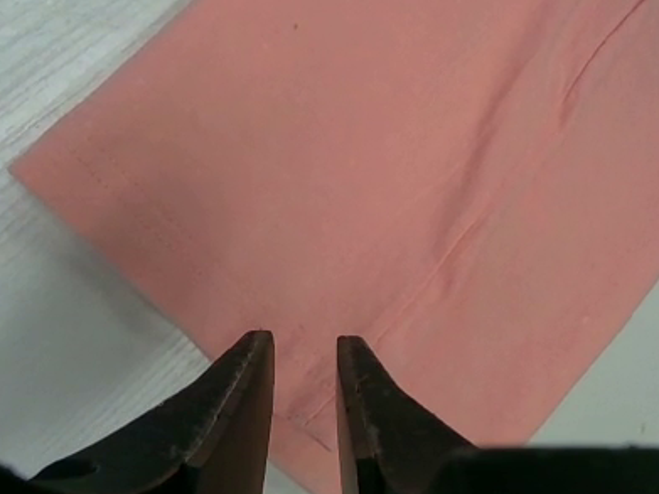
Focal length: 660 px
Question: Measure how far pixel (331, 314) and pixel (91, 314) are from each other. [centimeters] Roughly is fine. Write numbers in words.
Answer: eight centimetres

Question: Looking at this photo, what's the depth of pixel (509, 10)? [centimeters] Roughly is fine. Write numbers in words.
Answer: twenty-five centimetres

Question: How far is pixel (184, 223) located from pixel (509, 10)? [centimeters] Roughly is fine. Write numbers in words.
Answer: fifteen centimetres

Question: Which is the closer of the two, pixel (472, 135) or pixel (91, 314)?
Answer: pixel (91, 314)

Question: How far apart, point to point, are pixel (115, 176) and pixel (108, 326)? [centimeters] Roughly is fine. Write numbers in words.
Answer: five centimetres

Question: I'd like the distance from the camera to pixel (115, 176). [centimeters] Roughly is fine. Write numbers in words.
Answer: twenty centimetres

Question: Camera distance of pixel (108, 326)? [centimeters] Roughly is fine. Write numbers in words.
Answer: twenty-one centimetres

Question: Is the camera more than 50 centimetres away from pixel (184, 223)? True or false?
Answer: false

